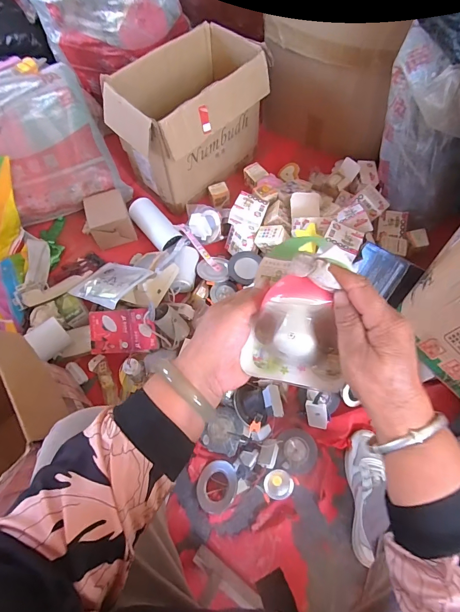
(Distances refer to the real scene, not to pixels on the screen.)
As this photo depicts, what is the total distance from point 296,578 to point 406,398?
0.623m

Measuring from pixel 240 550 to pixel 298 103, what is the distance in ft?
4.004

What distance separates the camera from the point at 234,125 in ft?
3.144

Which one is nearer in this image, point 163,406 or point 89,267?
point 163,406

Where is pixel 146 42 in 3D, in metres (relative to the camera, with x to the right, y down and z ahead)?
(-0.258, -0.813, 1.066)

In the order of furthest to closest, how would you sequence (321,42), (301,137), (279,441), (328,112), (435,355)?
1. (301,137)
2. (328,112)
3. (321,42)
4. (279,441)
5. (435,355)

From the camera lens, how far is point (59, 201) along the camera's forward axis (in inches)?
37.96

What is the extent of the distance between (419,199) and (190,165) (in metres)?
0.608

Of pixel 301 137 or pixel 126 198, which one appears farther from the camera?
pixel 301 137

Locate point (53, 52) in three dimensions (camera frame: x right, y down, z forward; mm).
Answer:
(-562, -807, 1102)

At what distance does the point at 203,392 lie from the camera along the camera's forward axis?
12.18 inches

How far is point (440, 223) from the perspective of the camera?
0.915 metres

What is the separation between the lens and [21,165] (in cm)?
90.8

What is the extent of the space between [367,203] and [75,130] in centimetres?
80.5

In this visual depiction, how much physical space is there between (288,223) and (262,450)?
1.807ft

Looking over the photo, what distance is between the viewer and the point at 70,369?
840 mm

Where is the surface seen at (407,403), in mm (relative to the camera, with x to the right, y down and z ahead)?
(128, 71, 251)

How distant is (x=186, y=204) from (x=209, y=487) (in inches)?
29.41

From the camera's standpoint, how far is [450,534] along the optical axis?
240mm

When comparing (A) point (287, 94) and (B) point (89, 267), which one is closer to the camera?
(B) point (89, 267)

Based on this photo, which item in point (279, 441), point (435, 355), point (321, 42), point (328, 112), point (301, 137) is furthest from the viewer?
point (301, 137)

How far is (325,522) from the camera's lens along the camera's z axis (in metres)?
0.706

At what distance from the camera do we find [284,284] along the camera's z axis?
302 millimetres
